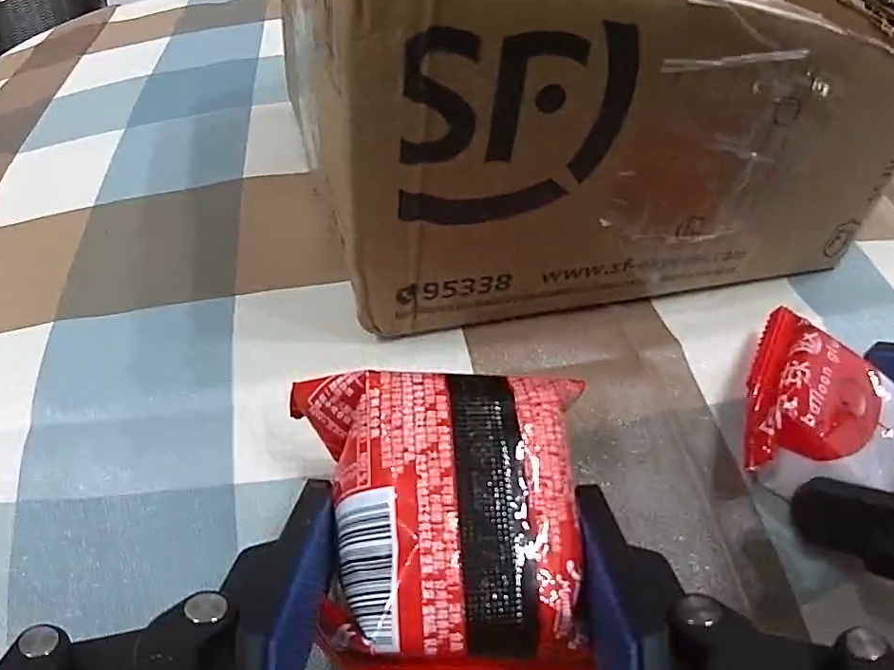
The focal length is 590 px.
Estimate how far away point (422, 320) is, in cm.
21.1
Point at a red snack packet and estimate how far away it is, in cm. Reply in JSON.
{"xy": [459, 550], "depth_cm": 9.9}
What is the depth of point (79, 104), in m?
0.34
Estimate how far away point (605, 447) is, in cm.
19.4
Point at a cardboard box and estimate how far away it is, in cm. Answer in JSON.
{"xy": [528, 135], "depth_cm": 15.5}
